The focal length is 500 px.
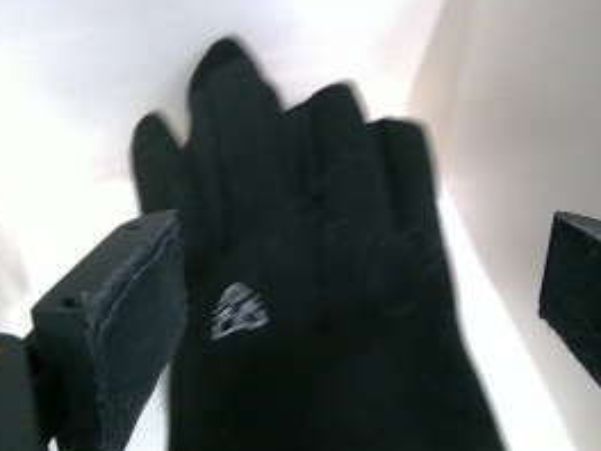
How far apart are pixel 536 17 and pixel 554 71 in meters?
0.021

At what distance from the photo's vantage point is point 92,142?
23.1 cm

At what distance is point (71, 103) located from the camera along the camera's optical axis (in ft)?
0.690

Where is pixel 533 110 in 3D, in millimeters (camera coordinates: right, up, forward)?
(91, 45, 186)

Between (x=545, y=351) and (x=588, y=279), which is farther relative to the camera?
(x=545, y=351)

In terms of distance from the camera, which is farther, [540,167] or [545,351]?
[545,351]

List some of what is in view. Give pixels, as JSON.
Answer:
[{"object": "black glove", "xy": [328, 313]}]

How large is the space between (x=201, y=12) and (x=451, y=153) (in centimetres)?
13.8

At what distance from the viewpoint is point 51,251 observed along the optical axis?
0.240 meters

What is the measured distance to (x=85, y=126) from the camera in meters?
0.223

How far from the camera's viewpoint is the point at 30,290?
0.233 meters

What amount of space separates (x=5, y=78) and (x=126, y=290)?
0.163 meters

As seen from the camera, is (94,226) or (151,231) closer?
(151,231)

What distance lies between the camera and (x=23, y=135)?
217mm

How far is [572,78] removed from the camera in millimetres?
164

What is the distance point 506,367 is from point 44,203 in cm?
23.5

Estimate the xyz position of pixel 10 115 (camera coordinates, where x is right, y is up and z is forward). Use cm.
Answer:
(-12.0, 4.6, 20.7)

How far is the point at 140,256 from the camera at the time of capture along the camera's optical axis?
77mm
